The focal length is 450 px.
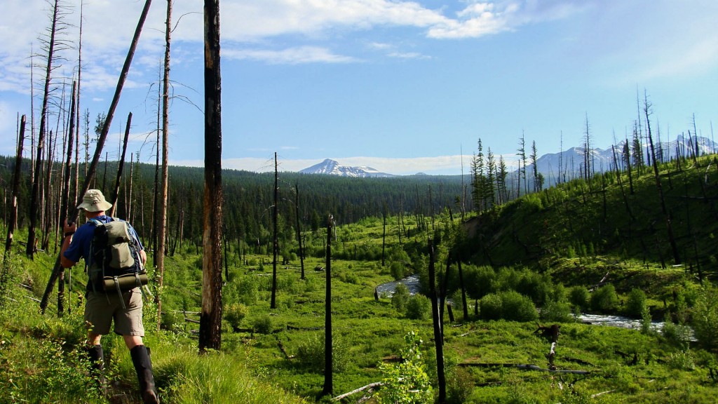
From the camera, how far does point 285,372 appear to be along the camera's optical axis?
19516 mm

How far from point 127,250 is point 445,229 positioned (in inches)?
2250

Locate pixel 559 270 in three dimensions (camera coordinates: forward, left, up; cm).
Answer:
(4197, -1882, -643)

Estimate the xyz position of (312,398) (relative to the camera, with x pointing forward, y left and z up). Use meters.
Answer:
(16.30, 1.70, -7.16)

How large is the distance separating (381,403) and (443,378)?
976cm

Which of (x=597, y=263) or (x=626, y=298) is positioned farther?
(x=597, y=263)

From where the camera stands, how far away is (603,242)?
148 ft

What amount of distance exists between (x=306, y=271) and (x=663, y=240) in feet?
123

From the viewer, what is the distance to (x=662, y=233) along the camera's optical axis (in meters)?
41.7

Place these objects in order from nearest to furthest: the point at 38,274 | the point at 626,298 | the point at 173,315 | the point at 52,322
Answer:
1. the point at 52,322
2. the point at 38,274
3. the point at 173,315
4. the point at 626,298

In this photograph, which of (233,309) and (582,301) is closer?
(233,309)

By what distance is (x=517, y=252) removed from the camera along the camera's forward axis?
50281 millimetres

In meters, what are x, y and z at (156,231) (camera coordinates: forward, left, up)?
(35.25, 16.03, -2.30)

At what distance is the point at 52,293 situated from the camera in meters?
16.9

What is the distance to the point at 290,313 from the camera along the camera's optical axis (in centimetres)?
3322

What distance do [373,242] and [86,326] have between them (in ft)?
246

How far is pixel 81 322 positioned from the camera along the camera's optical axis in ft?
21.2

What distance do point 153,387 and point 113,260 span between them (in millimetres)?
1382

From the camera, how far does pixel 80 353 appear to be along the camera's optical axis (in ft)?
14.9

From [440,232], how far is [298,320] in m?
38.7

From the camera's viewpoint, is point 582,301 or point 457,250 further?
point 582,301

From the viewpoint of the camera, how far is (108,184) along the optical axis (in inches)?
2542

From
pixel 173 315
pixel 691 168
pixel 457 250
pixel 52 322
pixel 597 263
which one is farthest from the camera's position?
pixel 691 168
